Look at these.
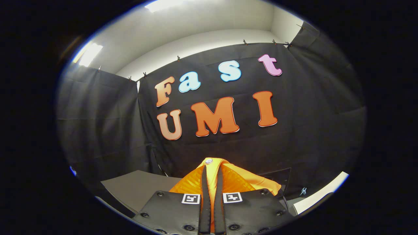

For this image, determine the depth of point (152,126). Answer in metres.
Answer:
1.037 m
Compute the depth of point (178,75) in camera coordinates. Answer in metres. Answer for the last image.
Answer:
0.991 m
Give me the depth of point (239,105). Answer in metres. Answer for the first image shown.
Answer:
0.828 m
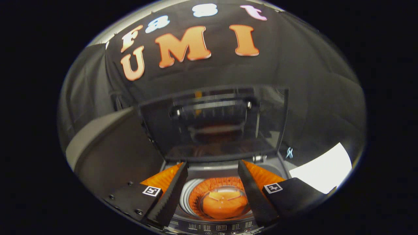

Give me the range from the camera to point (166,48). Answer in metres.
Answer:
0.526 m
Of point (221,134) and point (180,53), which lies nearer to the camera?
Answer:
Point (221,134)
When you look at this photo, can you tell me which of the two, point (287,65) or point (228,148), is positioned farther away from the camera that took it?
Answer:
Point (287,65)
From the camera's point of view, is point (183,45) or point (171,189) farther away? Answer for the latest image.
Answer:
Point (183,45)
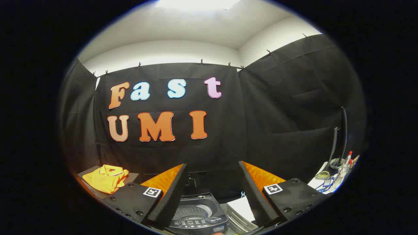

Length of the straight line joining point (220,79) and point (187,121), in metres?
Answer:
0.754 m
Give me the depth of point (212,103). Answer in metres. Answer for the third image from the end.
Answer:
0.881 m
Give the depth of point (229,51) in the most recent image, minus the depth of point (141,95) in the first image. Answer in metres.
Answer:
0.624 m
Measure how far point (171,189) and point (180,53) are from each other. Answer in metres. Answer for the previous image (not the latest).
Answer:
0.785 m
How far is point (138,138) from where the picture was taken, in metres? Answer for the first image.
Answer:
0.926 m
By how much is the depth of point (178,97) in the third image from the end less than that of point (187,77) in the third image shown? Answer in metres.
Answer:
0.156 m
